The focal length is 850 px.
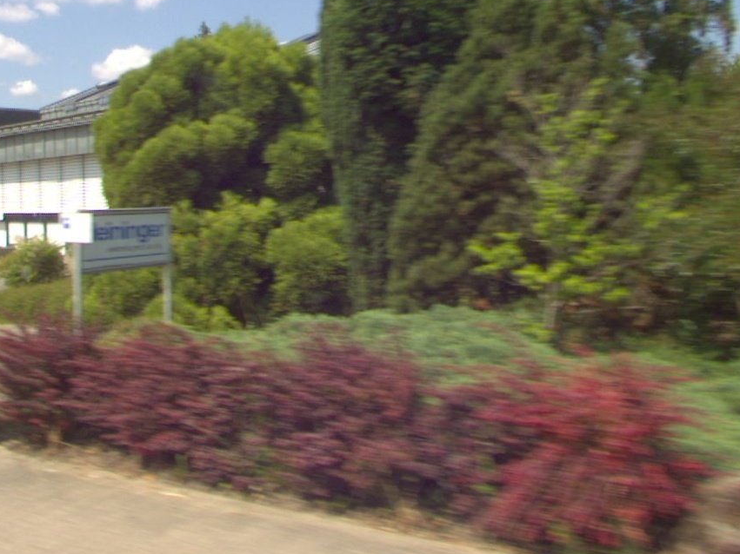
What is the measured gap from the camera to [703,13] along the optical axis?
11706 mm

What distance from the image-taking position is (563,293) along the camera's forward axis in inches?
246

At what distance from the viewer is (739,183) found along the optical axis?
260 inches

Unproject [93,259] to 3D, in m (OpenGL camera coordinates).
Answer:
(-2.19, 0.13, -6.58)

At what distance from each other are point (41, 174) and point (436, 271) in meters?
16.1

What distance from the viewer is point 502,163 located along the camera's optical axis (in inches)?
274

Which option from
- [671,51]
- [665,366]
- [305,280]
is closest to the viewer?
[665,366]

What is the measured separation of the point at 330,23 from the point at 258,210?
2.64 metres

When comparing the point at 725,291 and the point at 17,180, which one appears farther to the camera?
the point at 17,180

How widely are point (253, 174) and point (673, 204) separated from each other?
5152 millimetres

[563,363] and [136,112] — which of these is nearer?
[563,363]

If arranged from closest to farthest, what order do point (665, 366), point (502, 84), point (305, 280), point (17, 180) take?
point (665, 366), point (502, 84), point (305, 280), point (17, 180)

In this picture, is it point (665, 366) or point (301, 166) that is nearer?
point (665, 366)

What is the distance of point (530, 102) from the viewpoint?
6760 millimetres

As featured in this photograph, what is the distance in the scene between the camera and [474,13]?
725cm

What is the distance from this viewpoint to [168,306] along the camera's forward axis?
9.07 meters

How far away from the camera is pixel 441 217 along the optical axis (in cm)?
704

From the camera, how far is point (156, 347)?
5143mm

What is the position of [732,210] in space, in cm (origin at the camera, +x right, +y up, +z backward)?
(253, 46, -628)

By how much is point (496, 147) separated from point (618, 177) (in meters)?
1.00

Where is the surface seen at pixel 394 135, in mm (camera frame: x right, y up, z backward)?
(222, 1294, -8121)

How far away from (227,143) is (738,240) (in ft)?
17.9

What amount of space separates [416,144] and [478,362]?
3017mm
